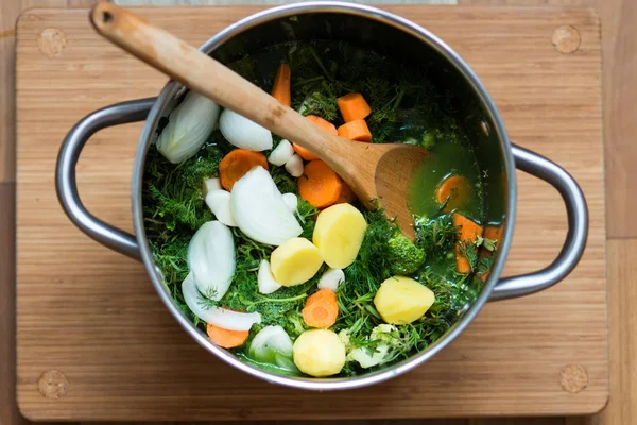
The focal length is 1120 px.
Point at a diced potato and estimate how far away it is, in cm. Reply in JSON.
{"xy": [340, 235], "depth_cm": 72.6}
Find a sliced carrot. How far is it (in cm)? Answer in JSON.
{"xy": [465, 238], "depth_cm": 74.6}
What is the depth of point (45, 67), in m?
0.760
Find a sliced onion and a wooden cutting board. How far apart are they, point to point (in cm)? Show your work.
Sliced onion: at (262, 209), depth ≈ 72.4 cm
Wooden cutting board: at (182, 380), depth ≈ 76.4 cm
Gap across the image ≈ 12.9 cm
Depth gap = 76.4 - 72.4 = 4.0 cm
Straight-line distance = √(gap across the image² + depth gap²) = √(12.9² + 4.0²) = 13.5 cm
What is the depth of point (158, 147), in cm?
71.4
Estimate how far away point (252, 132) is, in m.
0.727
